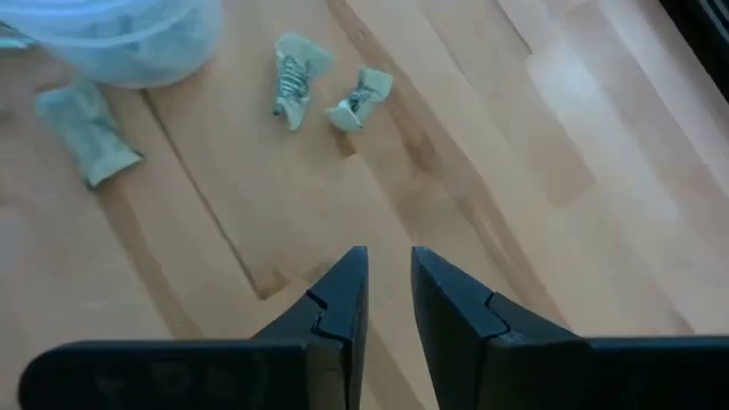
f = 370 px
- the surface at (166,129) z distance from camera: 0.197 metres
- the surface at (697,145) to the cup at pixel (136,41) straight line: 0.350 metres
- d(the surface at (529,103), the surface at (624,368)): 0.239 metres
